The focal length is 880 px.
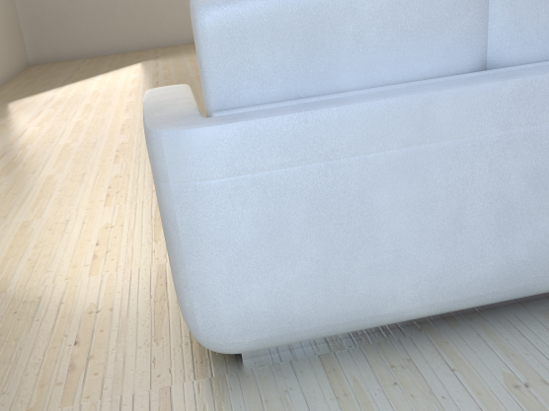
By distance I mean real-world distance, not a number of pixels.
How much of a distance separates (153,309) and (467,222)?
0.96 m

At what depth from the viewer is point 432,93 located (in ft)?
6.00

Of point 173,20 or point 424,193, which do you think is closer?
point 424,193

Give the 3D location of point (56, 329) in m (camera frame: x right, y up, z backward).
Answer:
(-0.58, -0.34, -2.41)

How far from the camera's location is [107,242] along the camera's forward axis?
316cm

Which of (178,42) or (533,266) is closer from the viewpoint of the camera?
(533,266)

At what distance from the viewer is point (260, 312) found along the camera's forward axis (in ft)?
6.22

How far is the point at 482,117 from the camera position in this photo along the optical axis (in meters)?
1.85

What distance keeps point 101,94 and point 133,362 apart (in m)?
5.75

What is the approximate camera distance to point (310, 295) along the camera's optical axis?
190cm

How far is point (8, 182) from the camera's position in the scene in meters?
4.46

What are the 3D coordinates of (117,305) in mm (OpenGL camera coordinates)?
(-441, -283, -2526)

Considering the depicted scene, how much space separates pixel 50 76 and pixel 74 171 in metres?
5.67

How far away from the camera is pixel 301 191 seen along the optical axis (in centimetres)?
184

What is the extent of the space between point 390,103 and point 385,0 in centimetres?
22

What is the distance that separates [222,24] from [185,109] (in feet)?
0.91

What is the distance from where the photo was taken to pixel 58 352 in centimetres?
226

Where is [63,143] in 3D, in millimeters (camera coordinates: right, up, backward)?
(-1250, 369, -5388)

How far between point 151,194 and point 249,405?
2.07m

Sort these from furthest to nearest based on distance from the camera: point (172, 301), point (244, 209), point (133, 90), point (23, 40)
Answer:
point (23, 40)
point (133, 90)
point (172, 301)
point (244, 209)

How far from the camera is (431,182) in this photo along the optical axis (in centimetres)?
187

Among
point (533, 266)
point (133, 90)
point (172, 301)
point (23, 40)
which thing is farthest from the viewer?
point (23, 40)

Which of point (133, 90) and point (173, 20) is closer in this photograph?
point (133, 90)
